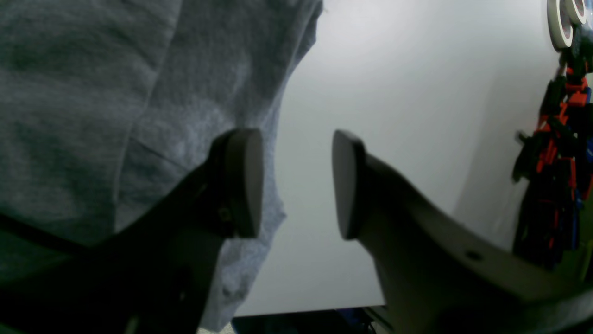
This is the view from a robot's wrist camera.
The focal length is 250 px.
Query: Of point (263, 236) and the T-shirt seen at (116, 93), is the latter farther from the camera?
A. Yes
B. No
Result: B
